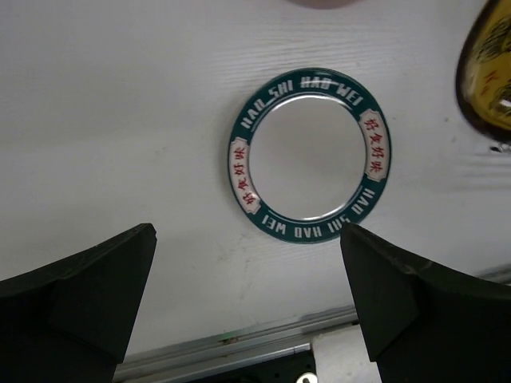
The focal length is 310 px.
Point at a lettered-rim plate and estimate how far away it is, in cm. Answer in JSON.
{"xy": [306, 81], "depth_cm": 30.7}
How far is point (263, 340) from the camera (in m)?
0.363
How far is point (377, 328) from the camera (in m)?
0.107
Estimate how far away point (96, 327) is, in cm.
9.7
